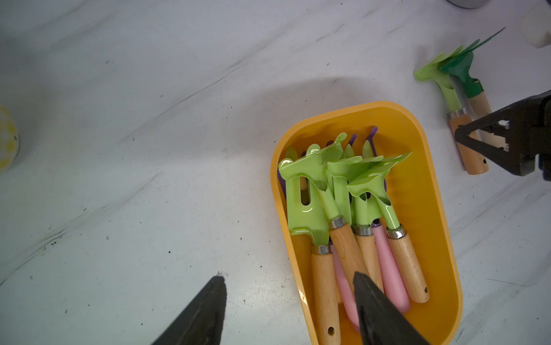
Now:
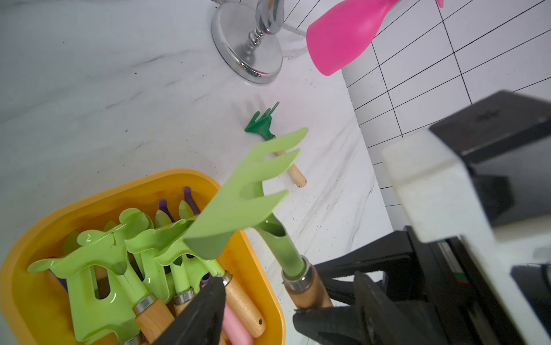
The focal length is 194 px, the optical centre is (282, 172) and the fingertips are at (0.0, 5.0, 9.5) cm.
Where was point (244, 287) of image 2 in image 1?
[414, 248]
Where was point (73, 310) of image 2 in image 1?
[288, 206]
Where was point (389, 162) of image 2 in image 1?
out of view
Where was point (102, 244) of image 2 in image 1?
[312, 160]
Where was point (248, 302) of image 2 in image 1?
[417, 265]
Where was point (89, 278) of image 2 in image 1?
[298, 185]
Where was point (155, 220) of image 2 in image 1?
[345, 152]
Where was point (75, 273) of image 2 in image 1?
[291, 179]
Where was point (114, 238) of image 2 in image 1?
[320, 158]
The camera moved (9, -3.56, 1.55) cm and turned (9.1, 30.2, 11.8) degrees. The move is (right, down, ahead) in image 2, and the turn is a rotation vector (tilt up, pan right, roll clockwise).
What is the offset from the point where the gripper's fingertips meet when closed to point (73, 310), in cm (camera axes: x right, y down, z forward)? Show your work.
In image 1: (288, 206)
Lens distortion: small
Corrected for the turn = (288, 206) rotated by (-9.1, -30.2, -11.8) degrees = (188, 256)
Parallax in x = 188 - 73 = 115 px
Pixels from centre = 188 - 282 = -94 px
Depth = (focal length * move right - pixels from centre * move ahead) / parallax = (194 * 9 - (-94) * 1.55) / 115 = (1746 - (-145.7)) / 115 = 1891.7 / 115 = 16.4 cm
Right of the camera ≈ -17.8 cm
Down from the camera ≈ 10.9 cm
Offset = (right, down, depth) - fingertips = (-17.8, 10.9, 16.4) - (0.0, 5.0, 9.5) = (-17.8, 5.9, 6.9) cm
Between the fingers? no
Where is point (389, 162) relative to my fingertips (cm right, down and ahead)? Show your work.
In image 1: out of view, so can't triangulate
Depth by eye ≈ 7.6 cm
Right of the camera = (x - centre x) * depth / focal length = (389 - 282) * 7.6 / 194 = 4.2 cm
Down from the camera = (y - centre y) * depth / focal length = (162 - 172) * 7.6 / 194 = -0.4 cm
Offset = (right, down, depth) - fingertips = (4.2, -0.4, 7.6) - (0.0, 5.0, 9.5) = (4.2, -5.4, -1.9) cm
Between the fingers? no
